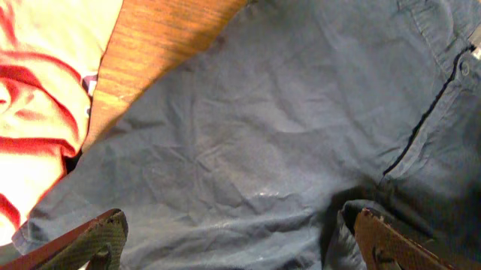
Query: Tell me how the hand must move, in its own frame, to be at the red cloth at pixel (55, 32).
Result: 15.0 cm left, 6.1 cm up, 14.0 cm forward
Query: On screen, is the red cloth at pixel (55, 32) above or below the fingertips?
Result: Above
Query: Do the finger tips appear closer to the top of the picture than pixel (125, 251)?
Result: Yes
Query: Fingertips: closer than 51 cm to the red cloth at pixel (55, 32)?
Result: Yes
